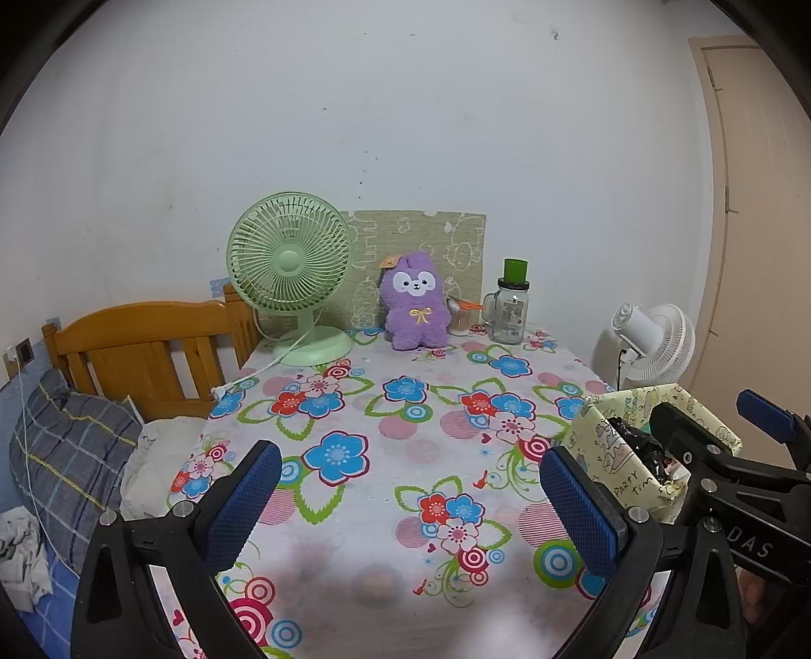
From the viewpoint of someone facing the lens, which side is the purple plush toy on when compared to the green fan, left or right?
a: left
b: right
a: left
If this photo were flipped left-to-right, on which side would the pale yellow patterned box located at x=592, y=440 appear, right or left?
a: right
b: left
b: left
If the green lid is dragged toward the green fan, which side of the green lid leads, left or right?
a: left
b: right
a: left
